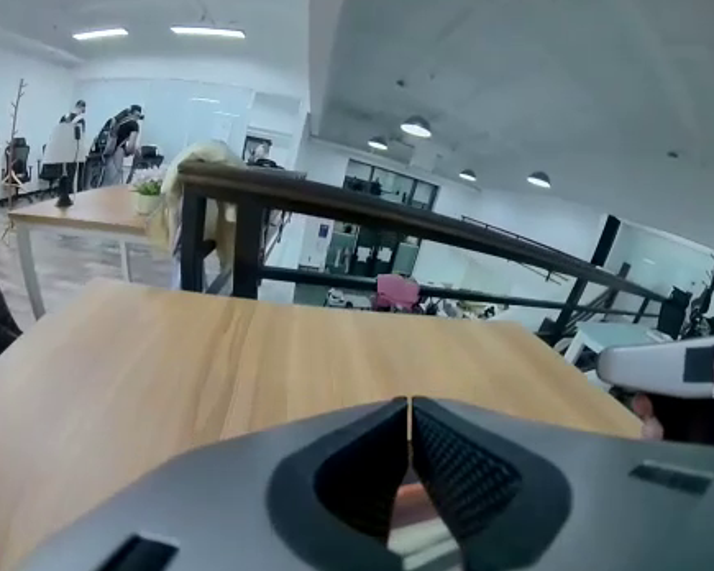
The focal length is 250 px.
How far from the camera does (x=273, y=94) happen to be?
3905mm

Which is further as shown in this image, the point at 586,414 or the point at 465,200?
the point at 465,200

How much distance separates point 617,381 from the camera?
0.282 ft

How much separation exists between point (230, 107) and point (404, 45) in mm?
3163

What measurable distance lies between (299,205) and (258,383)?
39.4 centimetres

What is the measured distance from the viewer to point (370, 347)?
0.464 metres

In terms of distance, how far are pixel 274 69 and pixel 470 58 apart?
10.935ft

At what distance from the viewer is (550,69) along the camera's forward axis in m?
1.949

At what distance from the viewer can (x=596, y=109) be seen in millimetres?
2097

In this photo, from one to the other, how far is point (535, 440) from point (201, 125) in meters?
5.451

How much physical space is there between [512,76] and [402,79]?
1965 millimetres

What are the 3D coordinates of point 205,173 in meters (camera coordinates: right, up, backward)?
(-0.342, 0.241, -0.493)

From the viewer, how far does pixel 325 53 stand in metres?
1.757

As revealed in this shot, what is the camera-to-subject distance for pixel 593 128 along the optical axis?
2.524 metres

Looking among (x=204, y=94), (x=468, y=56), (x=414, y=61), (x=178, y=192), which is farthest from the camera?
(x=204, y=94)

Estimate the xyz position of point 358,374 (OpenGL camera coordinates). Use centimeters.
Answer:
(0.0, -14.4, -39.0)

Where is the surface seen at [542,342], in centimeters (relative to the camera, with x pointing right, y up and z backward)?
(55.2, -18.1, -60.9)

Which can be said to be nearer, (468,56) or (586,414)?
(586,414)

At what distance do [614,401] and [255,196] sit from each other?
0.980 metres

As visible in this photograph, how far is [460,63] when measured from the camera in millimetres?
2653

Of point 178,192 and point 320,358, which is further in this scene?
point 178,192

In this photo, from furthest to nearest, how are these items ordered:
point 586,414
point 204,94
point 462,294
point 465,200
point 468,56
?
point 465,200 > point 204,94 > point 468,56 > point 462,294 > point 586,414

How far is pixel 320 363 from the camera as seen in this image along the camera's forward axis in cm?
39.7
